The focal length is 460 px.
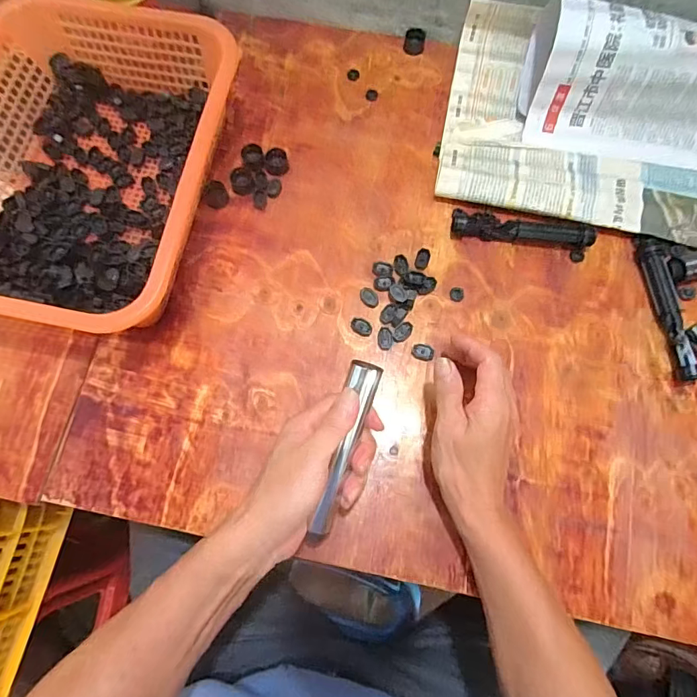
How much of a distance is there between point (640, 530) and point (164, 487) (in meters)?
0.429

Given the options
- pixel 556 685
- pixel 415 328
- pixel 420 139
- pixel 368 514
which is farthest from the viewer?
pixel 420 139

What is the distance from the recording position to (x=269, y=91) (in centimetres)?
54.9

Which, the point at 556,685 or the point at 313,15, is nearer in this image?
the point at 556,685

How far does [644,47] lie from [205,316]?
19.62 inches

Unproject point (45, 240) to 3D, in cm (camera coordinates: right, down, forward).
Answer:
(-31.1, -11.1, 47.4)

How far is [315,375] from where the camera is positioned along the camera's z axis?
453mm

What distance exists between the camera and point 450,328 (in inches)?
18.23

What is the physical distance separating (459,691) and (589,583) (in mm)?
195

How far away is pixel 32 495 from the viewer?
42.3 centimetres

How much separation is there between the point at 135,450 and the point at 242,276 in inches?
7.86

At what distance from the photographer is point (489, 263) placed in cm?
48.3

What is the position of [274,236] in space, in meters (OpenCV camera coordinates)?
(-0.080, -0.122, 0.500)

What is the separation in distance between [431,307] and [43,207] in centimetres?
42.1

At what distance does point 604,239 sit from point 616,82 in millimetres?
155

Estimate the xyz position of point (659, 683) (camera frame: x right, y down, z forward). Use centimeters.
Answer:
(43.9, 47.2, 65.1)

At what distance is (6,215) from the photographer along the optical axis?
0.481m

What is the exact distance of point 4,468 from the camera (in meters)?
0.426

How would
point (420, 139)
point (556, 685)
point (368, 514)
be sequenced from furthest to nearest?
point (420, 139)
point (368, 514)
point (556, 685)

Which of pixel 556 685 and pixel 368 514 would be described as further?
pixel 368 514

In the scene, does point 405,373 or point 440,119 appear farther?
point 440,119

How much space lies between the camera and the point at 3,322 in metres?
0.465

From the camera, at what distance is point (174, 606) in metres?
0.322
